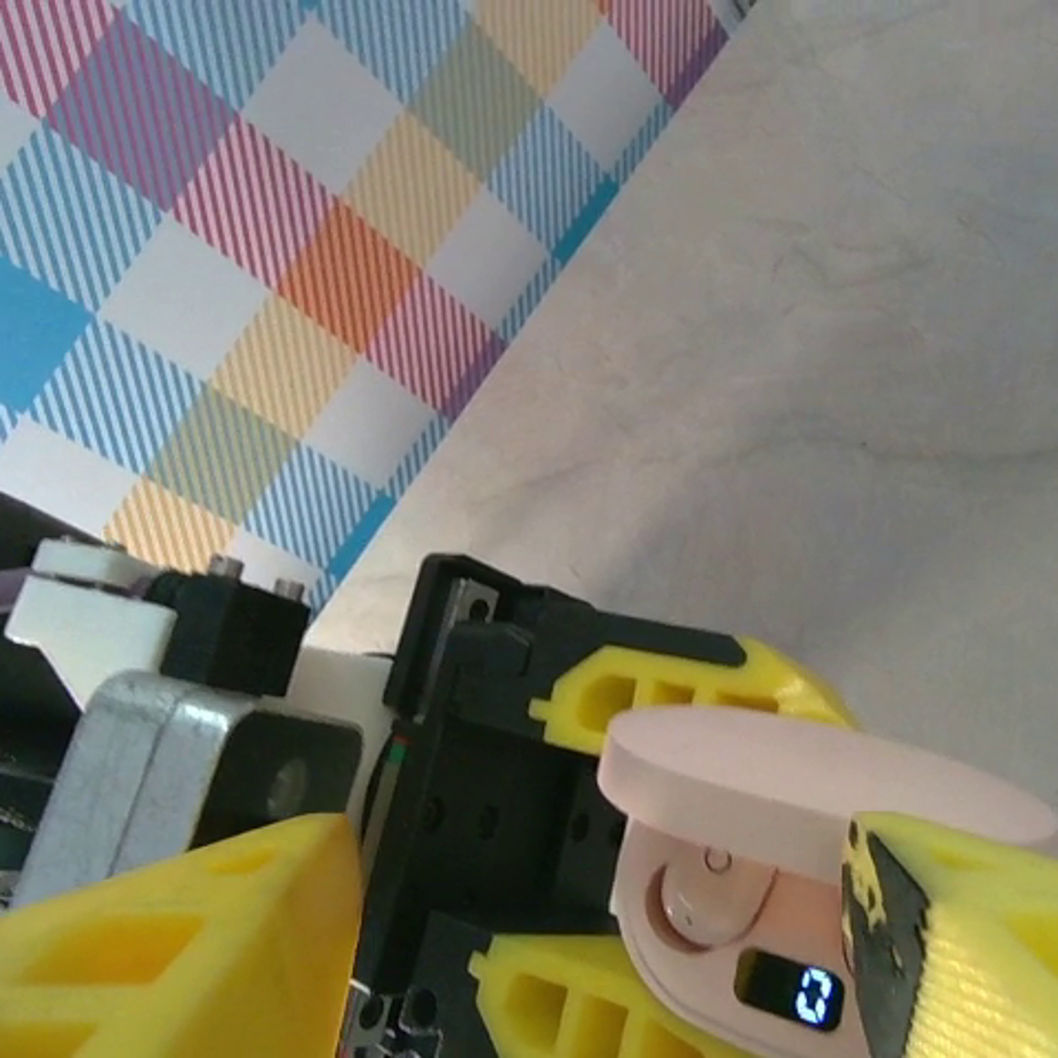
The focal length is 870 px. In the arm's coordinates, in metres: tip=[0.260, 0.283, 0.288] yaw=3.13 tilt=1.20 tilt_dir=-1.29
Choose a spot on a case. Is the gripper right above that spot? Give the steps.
Case: pixel (772, 948)
Spot straight below the gripper: (805, 940)
Gap right in the image: about -0.005 m
Gap up in the image: about 0.000 m
Image right, in the arm's axes = (cos(yaw), sin(yaw)) = (cos(3.13), sin(3.13)) = (-1.000, 0.012)
Image up, in the arm's axes = (-sin(yaw), cos(yaw)) = (-0.012, -1.000)
Move = gap right * image right + gap up * image up = -0.005 * (-1.000, 0.012) + 0.000 * (-0.012, -1.000) = (0.005, 0.000) m
New position = tip + move = (0.260, 0.283) + (0.005, 0.000) = (0.265, 0.283) m
Length of the move = sqrt(0.005^2 + 0.000^2) = 0.005 m
Lined up (within 0.02 m)? 0.005 < 0.02, so yes
